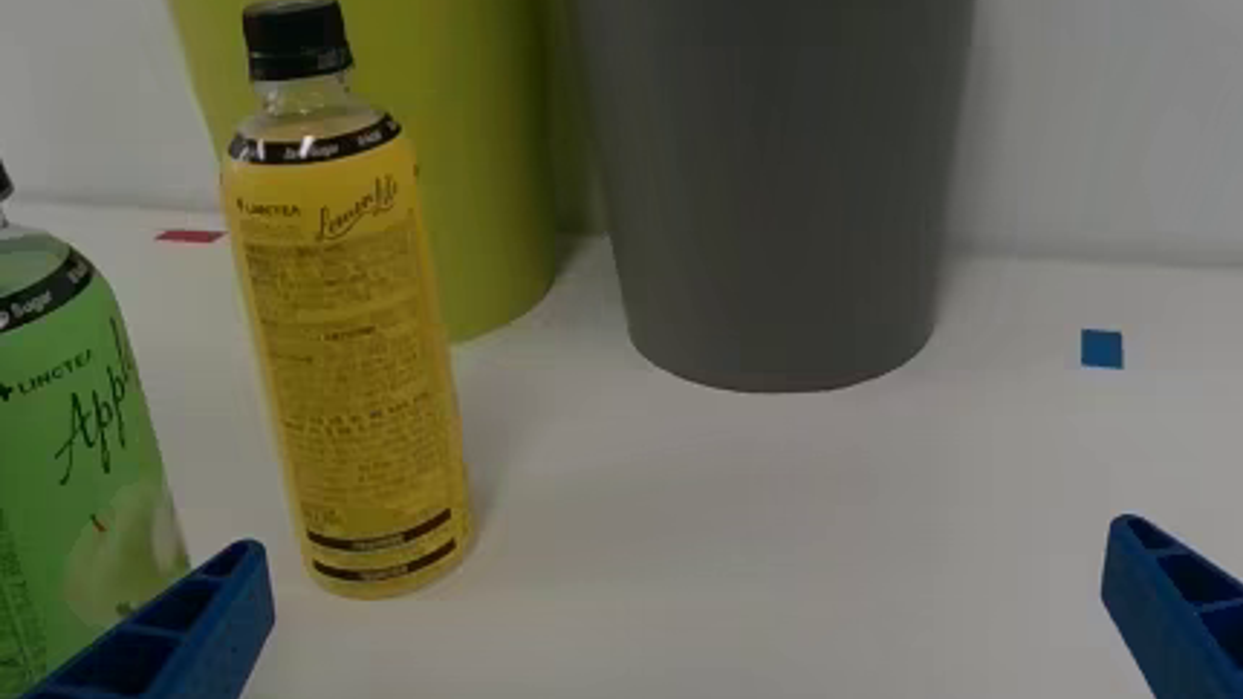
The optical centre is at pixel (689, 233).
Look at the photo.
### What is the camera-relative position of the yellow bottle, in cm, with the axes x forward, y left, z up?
34.6, 11.1, 0.4

